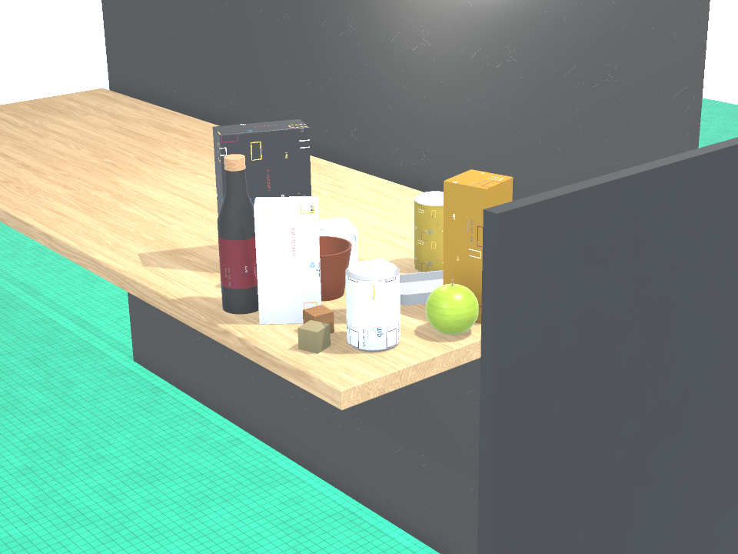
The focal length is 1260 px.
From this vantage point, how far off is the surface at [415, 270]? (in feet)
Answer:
Estimated at 6.6 feet.
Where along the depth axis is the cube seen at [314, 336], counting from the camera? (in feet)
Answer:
Maybe 5.6 feet.
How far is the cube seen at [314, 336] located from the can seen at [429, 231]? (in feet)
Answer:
roughly 1.1 feet
